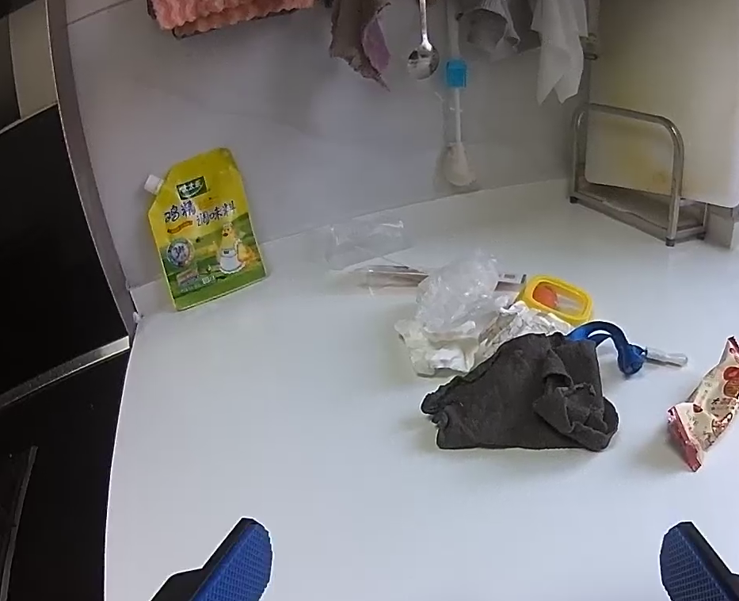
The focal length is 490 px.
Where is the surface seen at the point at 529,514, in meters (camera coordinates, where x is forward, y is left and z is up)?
(0.243, -0.088, -0.120)

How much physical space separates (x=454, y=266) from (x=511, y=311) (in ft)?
0.272

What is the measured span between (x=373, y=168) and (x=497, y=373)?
0.406m

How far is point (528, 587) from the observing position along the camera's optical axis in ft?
0.664

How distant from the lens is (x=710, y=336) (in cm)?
35.9

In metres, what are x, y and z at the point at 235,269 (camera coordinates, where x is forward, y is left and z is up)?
(0.592, 0.168, 0.042)

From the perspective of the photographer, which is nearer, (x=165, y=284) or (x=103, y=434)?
(x=103, y=434)

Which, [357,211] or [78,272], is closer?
[78,272]

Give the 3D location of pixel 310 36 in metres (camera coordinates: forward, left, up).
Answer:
(0.539, 0.086, 0.327)

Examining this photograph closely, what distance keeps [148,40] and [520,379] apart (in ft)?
1.815

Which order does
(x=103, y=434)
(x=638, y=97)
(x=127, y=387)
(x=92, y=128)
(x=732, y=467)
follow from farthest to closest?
(x=638, y=97), (x=92, y=128), (x=127, y=387), (x=103, y=434), (x=732, y=467)

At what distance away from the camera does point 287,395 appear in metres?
0.386

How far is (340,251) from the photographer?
2.045 ft

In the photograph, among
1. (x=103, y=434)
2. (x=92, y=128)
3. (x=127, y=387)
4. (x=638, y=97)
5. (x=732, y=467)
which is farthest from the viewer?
(x=638, y=97)

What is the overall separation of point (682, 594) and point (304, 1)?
55.9cm

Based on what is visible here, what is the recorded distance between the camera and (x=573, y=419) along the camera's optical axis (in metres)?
0.267

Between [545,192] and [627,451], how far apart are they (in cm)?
53.2

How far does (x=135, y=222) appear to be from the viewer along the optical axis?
56.0 centimetres

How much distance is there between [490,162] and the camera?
0.677 metres

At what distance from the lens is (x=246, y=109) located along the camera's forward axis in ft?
1.823

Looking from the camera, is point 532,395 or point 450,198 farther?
point 450,198

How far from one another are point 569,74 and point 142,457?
2.111ft

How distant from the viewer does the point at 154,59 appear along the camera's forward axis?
1.613 ft
